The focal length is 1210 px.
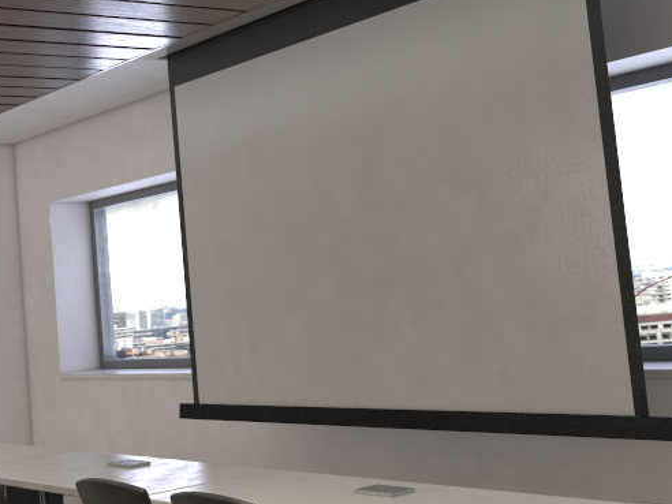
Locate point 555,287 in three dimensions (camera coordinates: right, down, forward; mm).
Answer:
(922, 146, 5162)

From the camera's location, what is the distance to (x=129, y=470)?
4727 millimetres

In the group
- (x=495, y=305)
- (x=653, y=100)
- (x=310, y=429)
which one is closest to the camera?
(x=495, y=305)

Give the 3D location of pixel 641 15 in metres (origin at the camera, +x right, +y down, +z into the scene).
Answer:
(1.39, -1.08, 5.50)

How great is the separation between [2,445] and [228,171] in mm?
1979

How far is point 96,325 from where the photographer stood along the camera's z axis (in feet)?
33.7

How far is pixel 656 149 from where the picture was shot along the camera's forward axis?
236 inches

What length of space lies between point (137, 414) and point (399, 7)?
445cm

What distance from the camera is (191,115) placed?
7218mm

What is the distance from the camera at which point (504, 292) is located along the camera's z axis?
5385 millimetres

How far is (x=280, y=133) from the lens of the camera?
258 inches

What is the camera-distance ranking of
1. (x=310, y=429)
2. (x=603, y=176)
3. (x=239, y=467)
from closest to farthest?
(x=239, y=467)
(x=603, y=176)
(x=310, y=429)

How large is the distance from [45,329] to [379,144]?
16.9 ft

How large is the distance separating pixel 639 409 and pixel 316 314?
2.02 metres

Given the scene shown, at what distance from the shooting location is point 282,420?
6647 mm

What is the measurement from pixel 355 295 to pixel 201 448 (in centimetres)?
276

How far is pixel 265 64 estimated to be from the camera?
6.63 m

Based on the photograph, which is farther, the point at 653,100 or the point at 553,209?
the point at 653,100

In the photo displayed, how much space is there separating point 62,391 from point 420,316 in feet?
16.6

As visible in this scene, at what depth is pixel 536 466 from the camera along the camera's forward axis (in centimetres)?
614

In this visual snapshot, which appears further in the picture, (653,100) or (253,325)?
(253,325)

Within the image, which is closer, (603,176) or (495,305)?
(603,176)

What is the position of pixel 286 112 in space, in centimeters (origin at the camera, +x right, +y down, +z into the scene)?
(-27, -75, 651)
